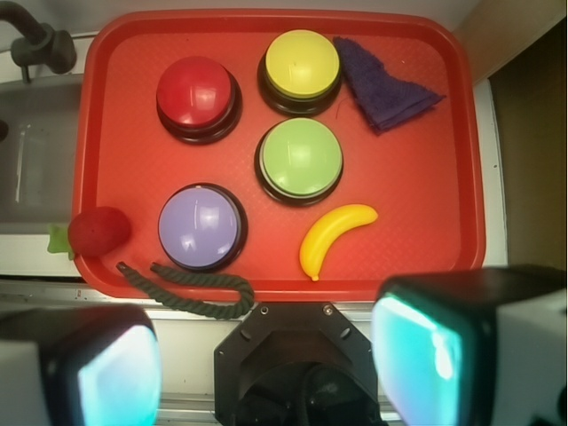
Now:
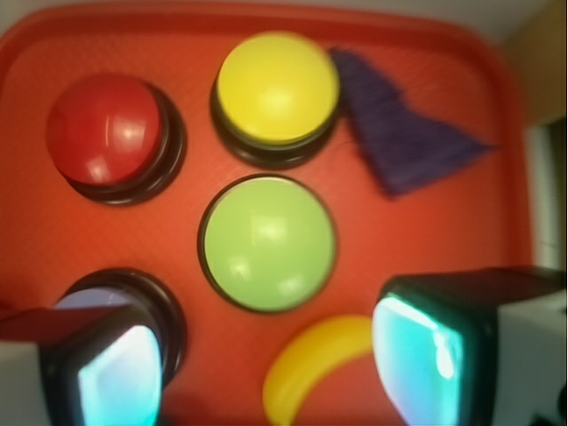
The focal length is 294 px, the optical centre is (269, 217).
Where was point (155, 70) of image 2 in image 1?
[218, 57]
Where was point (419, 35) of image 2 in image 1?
[394, 26]
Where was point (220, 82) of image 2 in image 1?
[267, 60]
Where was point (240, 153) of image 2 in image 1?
[278, 106]
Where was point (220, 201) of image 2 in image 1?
[269, 134]
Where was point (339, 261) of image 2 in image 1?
[345, 175]
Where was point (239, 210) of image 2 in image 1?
[282, 137]
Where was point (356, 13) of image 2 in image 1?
[350, 14]
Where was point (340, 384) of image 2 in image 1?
[349, 255]
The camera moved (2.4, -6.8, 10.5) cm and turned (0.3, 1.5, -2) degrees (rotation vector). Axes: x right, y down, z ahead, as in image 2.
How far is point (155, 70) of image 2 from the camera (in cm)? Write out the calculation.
In image 1: (218, 57)
Lens distortion: small
Corrected for the turn = (218, 57) rotated by (-0.3, -1.5, 2) degrees = (216, 56)
Disparity in x = 216 − 155 = 61 px
Pixels from centre = 216 − 269 = -53 px
Depth = (focal length × move right − pixels from centre × move ahead) / disparity = (294 × 2.4 − (-53) × 10.5) / 61 = (705.6 − (-556.5)) / 61 = 1262.1 / 61 = 20.7 cm
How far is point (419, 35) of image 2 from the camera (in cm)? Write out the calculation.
In image 1: (394, 26)
Lens distortion: too large to triangulate
Depth by eye ≈ 20.7 cm
